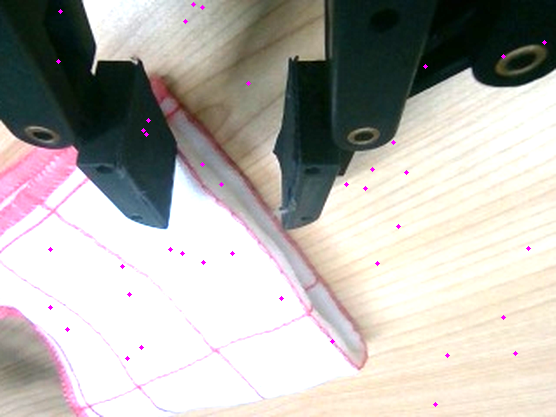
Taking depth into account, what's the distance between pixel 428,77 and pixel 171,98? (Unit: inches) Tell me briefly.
About 2.9 in.
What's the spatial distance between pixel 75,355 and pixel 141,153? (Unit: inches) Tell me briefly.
That's roughly 5.6 in.
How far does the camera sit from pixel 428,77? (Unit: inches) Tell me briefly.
The depth is 2.7 in.
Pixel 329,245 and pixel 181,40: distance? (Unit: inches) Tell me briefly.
3.3 in or so.
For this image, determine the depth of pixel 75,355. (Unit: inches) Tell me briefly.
I'd say 6.8 in.
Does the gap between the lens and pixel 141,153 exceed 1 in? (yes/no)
yes
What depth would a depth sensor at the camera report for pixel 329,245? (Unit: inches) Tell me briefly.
I'd say 5.5 in.
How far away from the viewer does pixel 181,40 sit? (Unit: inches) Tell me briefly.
Roughly 4.1 in.
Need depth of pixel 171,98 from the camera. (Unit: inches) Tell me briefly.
4.4 in from the camera.
